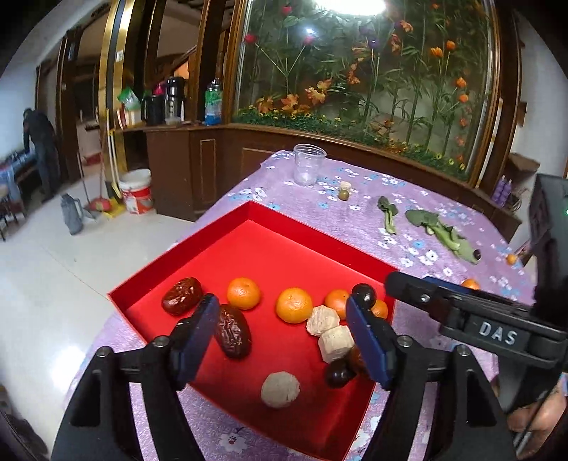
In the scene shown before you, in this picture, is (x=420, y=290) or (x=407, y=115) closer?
(x=420, y=290)

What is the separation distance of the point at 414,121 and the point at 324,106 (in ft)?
1.990

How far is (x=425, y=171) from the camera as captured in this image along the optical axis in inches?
44.88

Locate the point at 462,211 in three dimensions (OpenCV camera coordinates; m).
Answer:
(0.630, -0.098, 0.572)

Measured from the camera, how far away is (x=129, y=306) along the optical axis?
0.173 metres

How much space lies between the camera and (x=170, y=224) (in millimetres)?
1538

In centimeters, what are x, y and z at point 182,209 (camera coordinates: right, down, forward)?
(-77.0, -22.9, 153.7)

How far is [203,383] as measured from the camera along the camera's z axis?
0.141 metres

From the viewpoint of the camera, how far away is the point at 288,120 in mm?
1229

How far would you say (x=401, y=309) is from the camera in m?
0.236

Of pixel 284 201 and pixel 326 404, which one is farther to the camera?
pixel 284 201

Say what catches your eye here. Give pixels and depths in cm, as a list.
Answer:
- red tray (248,216): 32.4 cm

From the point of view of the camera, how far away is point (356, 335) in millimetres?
93

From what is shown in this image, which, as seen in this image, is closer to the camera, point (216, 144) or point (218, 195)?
point (216, 144)

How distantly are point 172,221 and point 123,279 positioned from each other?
25.25 inches

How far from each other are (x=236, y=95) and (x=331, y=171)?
1.055 meters

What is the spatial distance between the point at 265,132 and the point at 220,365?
4.394ft

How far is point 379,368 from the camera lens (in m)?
0.063
